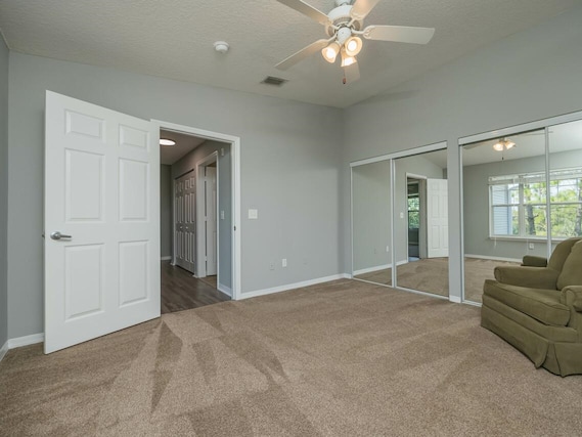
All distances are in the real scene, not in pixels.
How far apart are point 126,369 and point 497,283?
3124 millimetres

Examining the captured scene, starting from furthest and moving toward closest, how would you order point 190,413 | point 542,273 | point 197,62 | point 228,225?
point 228,225
point 197,62
point 542,273
point 190,413

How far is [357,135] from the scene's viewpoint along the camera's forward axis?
4.64 meters

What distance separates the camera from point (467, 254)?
11.0 feet

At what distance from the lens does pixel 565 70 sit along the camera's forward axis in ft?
8.33

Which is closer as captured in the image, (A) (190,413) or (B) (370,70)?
(A) (190,413)

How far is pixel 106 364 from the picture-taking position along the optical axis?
2103 mm

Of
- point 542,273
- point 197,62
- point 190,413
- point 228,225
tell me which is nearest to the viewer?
point 190,413

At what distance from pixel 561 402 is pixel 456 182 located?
94.1 inches

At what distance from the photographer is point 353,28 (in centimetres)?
204

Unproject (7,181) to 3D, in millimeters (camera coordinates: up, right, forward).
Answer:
(329, -2533, 2528)

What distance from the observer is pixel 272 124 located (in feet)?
13.6

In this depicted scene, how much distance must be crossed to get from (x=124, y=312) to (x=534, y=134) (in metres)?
4.52

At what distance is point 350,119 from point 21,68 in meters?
4.14

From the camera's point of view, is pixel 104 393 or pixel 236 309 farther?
pixel 236 309

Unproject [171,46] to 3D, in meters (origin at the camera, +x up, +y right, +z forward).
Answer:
(1.71, -1.19, 2.79)

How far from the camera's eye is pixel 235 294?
3770 mm

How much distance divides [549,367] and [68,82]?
4771 millimetres

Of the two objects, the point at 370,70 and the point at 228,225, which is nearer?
the point at 370,70

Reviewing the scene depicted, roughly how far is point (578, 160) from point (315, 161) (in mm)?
3080

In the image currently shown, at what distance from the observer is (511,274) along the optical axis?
2486 mm

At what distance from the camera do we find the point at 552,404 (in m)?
1.54

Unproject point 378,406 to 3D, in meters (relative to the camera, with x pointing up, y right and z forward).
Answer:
(-1.06, 0.50, 1.56)
